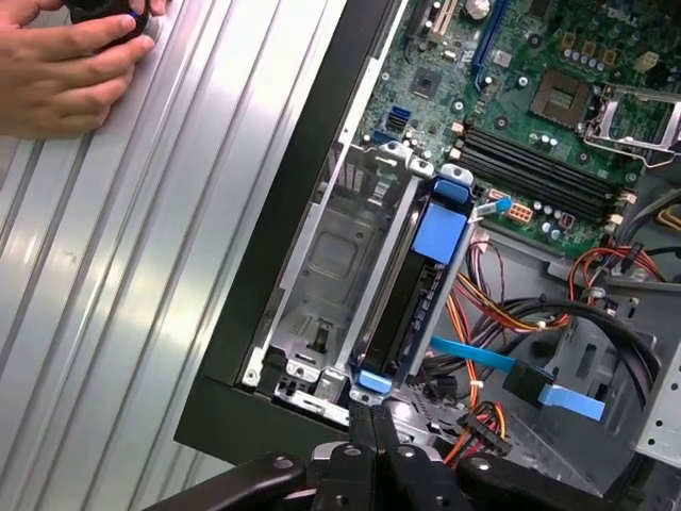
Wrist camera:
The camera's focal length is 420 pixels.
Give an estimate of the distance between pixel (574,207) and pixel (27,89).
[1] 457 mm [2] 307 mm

1

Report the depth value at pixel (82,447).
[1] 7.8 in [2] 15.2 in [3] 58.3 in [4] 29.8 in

2

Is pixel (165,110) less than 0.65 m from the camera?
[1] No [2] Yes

2

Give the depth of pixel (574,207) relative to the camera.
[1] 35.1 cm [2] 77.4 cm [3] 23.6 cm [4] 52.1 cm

1

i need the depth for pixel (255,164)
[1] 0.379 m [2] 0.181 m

1

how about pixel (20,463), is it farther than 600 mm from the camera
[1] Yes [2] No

2

